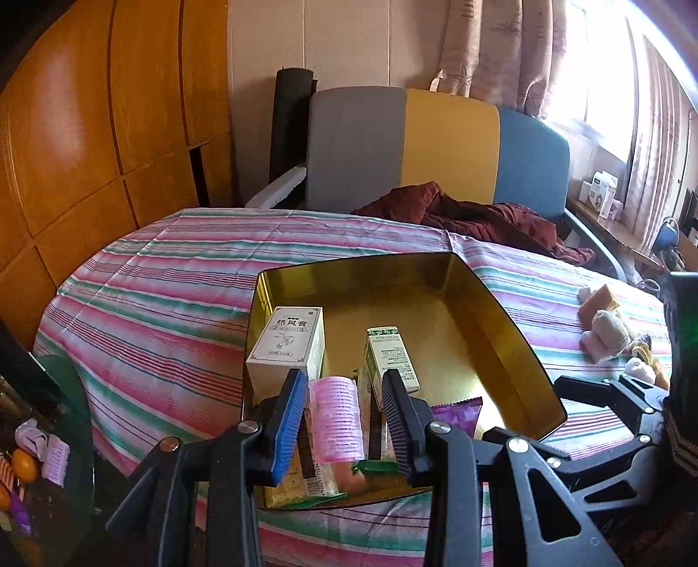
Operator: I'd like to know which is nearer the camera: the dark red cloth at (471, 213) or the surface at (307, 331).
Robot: the surface at (307, 331)
